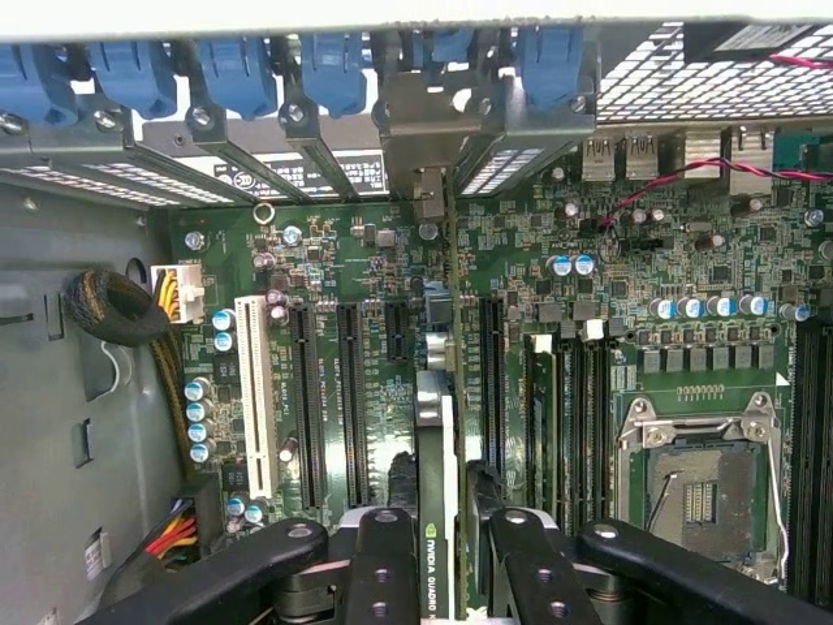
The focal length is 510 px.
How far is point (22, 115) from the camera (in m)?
0.102
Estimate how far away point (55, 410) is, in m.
0.155
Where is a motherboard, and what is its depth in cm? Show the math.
Location: (614, 354)
Edge pixels: (189, 414), (800, 364)
Size in the image = √((800 - 189)² + (414 - 364)²) = 613 px
Physical size ≈ 27.3 cm
Depth = focal length · physical size / size in the image = 510 · 27.3 / 613 = 22.7 cm
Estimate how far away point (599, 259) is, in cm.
22.3
